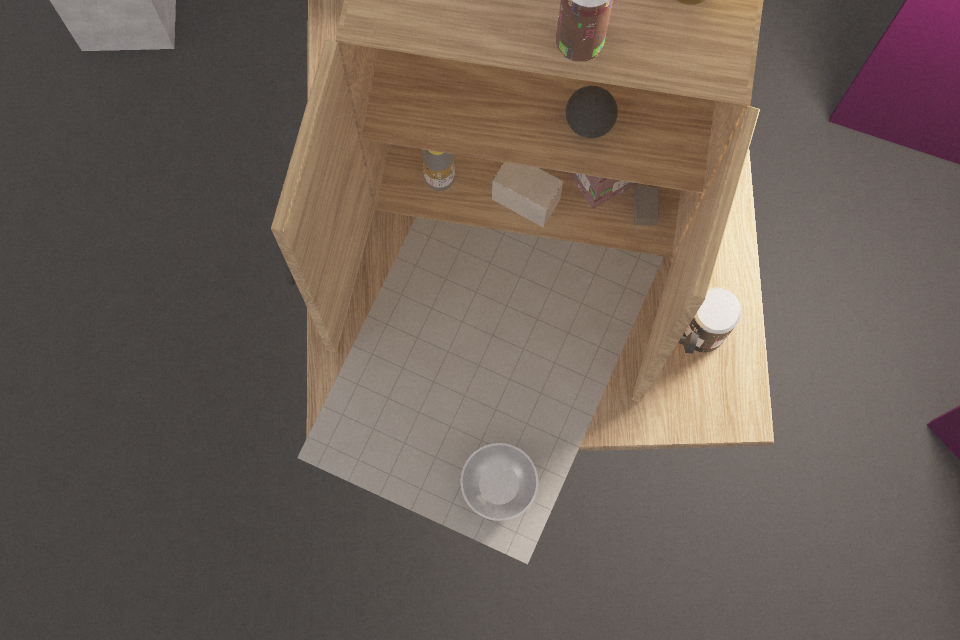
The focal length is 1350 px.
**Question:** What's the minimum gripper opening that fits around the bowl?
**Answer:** 0.11 m

